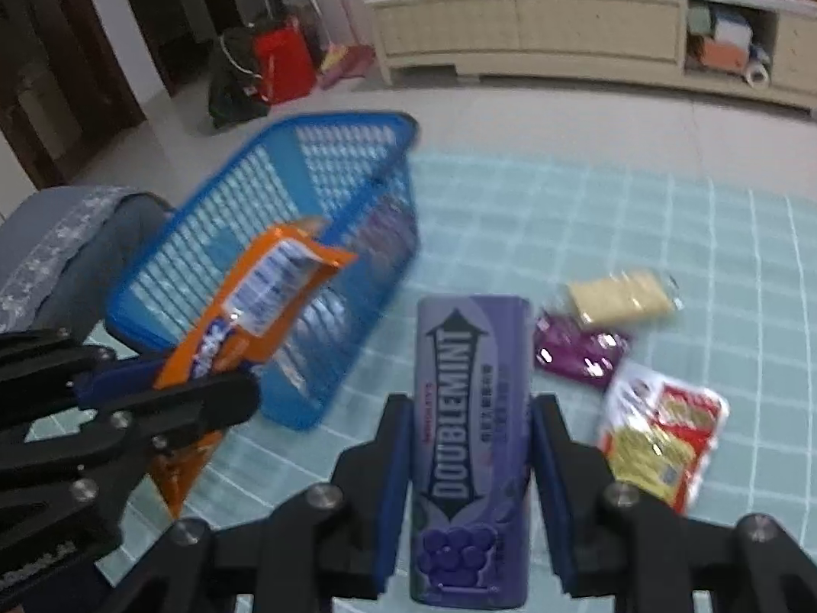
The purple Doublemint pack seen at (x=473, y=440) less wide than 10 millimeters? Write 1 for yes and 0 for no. 0
